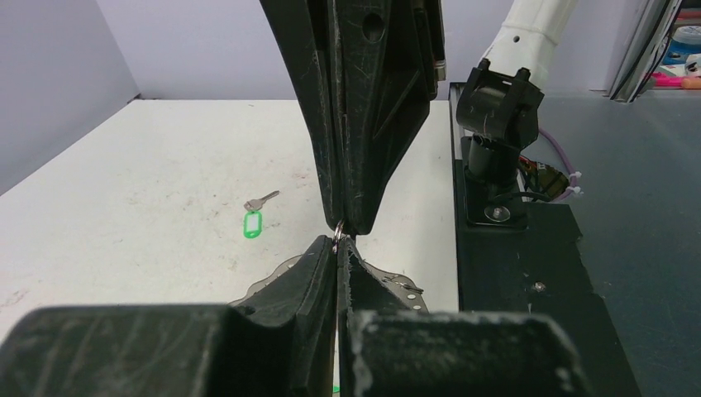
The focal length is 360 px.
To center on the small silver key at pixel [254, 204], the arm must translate left.
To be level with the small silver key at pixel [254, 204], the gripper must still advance 23.0 cm.
